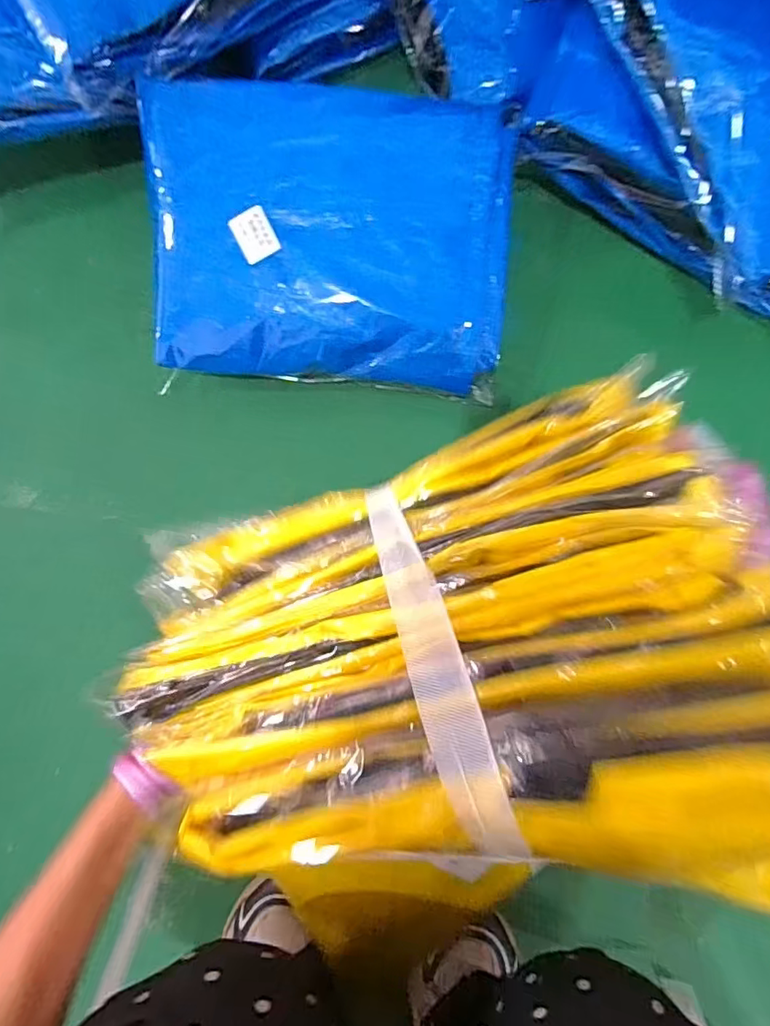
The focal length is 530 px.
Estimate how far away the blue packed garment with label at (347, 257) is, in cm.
47.2
